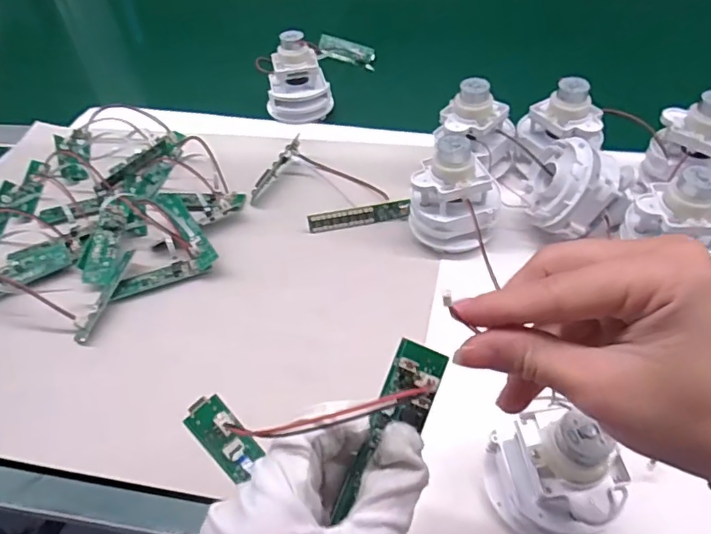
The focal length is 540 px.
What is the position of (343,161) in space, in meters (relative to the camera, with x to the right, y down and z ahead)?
(-0.011, -0.101, 0.515)

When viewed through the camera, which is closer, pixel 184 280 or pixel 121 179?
pixel 184 280

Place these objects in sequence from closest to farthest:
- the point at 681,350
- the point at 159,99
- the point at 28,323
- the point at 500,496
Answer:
the point at 681,350
the point at 500,496
the point at 28,323
the point at 159,99

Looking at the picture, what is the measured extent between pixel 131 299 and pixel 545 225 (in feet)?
1.068

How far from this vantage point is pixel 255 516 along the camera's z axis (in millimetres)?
174

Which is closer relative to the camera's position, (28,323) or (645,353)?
(645,353)

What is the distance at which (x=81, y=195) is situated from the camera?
526 millimetres

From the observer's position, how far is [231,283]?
43.6 cm

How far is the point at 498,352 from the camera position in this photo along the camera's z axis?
185mm

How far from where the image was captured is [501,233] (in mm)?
441

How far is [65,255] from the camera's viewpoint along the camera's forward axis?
452 millimetres

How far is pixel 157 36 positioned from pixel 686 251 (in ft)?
3.856

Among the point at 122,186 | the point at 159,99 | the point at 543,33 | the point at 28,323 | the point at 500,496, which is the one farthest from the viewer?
the point at 159,99

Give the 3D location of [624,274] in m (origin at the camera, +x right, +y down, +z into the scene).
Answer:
(0.083, 0.002, 0.167)

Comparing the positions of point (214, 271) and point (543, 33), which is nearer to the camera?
point (214, 271)

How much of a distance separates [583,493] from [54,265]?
41.6 cm

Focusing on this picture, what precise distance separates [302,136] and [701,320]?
0.418 meters

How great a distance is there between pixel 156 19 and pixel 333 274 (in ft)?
3.004

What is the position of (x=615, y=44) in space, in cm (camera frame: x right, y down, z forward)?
(40.0, -34.2, 83.2)

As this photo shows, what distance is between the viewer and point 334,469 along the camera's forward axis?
0.209 metres

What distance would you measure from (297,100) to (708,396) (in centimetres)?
49.3

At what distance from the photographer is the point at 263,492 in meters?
0.178

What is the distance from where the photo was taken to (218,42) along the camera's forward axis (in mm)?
1134
